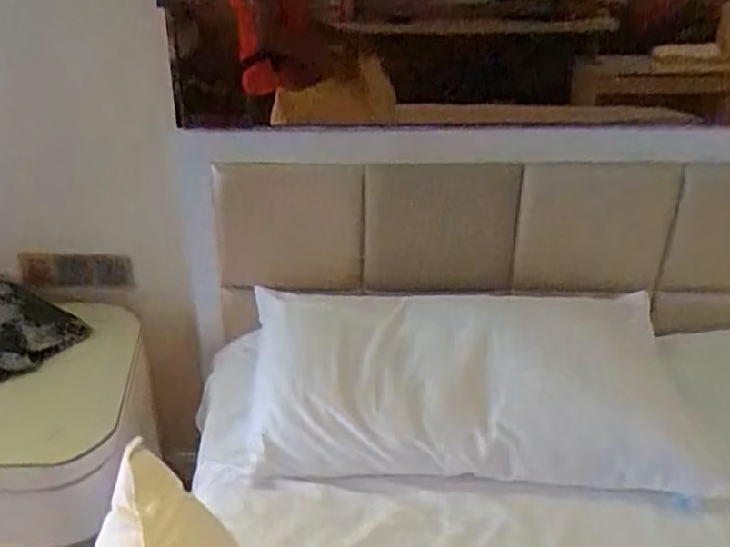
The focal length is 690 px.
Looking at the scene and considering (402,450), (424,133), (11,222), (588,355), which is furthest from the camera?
(11,222)

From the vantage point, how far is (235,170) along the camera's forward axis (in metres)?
1.435

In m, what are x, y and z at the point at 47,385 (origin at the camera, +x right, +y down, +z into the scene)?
(-0.749, 0.265, 1.590)

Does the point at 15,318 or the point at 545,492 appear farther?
the point at 15,318

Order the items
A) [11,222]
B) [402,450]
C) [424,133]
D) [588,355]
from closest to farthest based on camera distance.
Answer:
1. [402,450]
2. [588,355]
3. [424,133]
4. [11,222]

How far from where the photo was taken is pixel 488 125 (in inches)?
55.47

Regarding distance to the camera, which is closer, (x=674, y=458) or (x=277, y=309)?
(x=674, y=458)

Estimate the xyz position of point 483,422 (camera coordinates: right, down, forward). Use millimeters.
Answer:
(210, 267, 1253)

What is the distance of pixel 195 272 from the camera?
1603 millimetres

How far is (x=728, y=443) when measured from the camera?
1235mm

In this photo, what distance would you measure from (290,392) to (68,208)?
2.690 ft

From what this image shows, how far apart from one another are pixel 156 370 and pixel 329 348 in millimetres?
497

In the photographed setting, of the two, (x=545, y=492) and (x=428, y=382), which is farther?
(x=428, y=382)

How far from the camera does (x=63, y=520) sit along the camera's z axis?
1194 millimetres

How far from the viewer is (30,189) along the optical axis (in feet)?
5.271

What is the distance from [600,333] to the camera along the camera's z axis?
131.1 centimetres

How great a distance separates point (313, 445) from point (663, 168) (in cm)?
89.8

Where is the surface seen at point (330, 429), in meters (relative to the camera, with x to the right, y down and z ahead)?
(-0.059, 0.262, 1.162)

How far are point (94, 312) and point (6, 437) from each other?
0.342 metres

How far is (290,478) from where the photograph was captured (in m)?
1.150

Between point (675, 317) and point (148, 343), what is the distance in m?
1.232

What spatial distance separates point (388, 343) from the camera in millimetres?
1369

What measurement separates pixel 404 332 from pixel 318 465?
331mm
